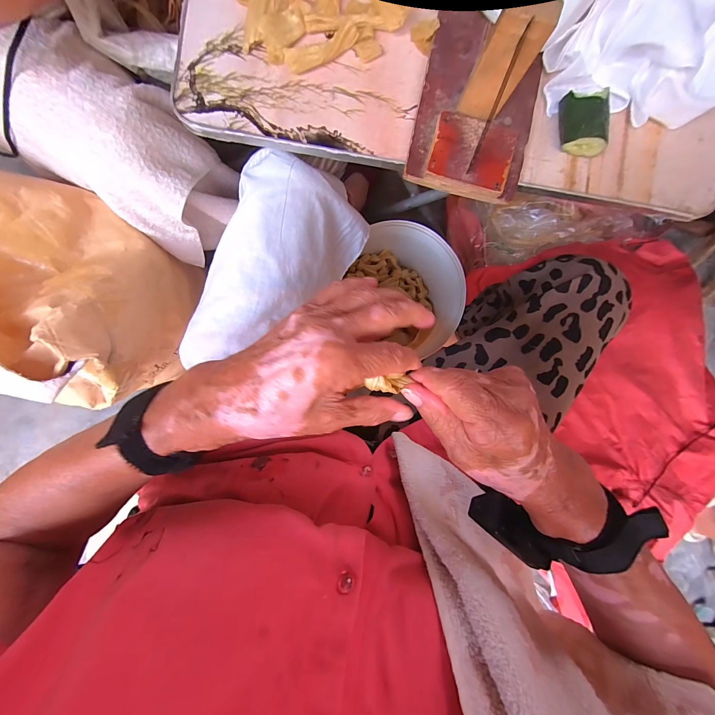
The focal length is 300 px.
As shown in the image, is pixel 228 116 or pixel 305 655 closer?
pixel 305 655

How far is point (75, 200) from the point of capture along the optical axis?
1.328ft

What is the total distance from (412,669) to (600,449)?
0.61 m

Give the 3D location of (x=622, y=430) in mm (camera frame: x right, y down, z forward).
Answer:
(521, 143, 593)

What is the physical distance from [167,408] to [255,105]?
321 mm

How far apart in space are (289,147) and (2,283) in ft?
1.26

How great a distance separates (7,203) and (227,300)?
1.045ft

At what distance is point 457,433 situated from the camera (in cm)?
18.9

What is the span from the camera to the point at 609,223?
726 mm

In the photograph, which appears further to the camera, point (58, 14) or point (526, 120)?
point (58, 14)

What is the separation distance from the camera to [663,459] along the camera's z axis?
58.1 cm

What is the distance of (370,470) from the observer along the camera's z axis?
0.28 m

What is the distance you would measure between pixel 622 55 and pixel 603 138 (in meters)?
0.11

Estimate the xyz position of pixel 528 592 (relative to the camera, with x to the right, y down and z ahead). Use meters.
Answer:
(0.182, 0.251, 0.322)

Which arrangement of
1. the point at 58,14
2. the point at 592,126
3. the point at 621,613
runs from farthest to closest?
the point at 58,14, the point at 592,126, the point at 621,613

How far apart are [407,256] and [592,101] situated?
1.468 ft

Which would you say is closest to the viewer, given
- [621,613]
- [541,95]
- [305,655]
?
[305,655]

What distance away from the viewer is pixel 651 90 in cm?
29.6

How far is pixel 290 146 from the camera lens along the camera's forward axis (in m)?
0.32

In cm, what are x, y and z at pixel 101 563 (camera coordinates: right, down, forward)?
(-16.2, 13.0, 19.1)

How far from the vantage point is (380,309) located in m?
0.18

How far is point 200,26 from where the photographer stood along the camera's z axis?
0.31 meters

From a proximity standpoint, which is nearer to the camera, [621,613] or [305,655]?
[305,655]
